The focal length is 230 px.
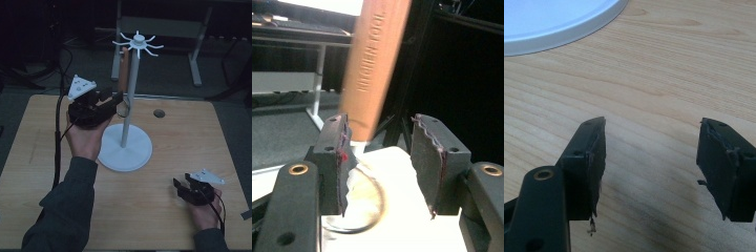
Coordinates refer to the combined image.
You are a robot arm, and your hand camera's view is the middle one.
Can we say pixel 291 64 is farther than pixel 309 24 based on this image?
Yes

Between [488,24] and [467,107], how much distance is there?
40.5cm

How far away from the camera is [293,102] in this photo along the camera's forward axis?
201.7cm

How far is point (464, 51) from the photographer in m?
1.208

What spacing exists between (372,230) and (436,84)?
109.1 centimetres

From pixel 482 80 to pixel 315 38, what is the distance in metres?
0.826

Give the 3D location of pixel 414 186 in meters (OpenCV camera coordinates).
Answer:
(0.089, 0.151, 0.577)

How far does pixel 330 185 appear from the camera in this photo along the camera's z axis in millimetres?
78

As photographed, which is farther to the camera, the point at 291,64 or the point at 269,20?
the point at 291,64

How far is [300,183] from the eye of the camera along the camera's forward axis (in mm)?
63

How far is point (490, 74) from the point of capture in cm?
113.0

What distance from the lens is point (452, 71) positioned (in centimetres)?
127.5

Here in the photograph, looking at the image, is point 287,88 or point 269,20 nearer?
point 269,20

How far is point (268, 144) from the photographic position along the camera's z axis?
145.2 centimetres

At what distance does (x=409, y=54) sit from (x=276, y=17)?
2.751ft

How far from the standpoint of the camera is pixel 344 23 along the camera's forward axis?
172.3 cm

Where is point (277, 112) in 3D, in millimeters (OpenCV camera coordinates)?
(-821, -107, 1803)

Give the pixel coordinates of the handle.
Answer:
(374, 63)

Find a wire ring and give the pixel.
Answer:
(361, 205)
